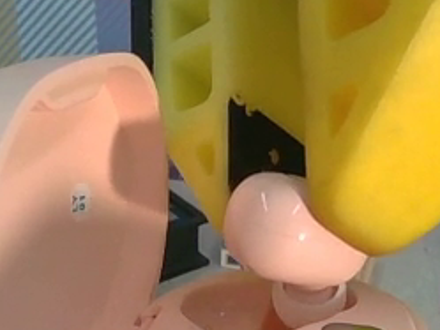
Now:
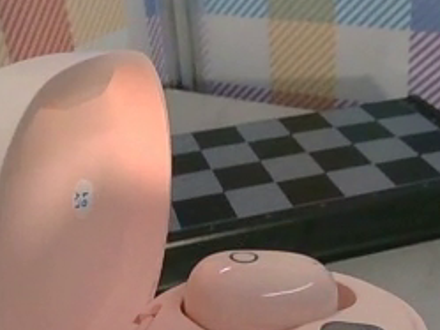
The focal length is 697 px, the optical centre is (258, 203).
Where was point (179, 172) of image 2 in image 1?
out of view
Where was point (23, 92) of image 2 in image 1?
on the gripper
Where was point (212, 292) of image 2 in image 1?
moved
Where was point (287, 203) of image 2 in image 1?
out of view
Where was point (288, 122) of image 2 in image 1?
out of view
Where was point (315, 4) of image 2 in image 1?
out of view
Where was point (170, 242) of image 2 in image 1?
out of view
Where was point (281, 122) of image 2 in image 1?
out of view
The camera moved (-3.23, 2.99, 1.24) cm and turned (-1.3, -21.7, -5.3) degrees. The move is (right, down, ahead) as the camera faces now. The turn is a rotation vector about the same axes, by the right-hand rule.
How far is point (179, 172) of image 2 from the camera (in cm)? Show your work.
In image 1: out of view, so can't triangulate
Depth by eye ≈ 54.6 cm
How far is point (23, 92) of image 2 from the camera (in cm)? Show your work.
In image 1: it moves with the camera, so can't triangulate
Depth by eye ≈ 6.4 cm
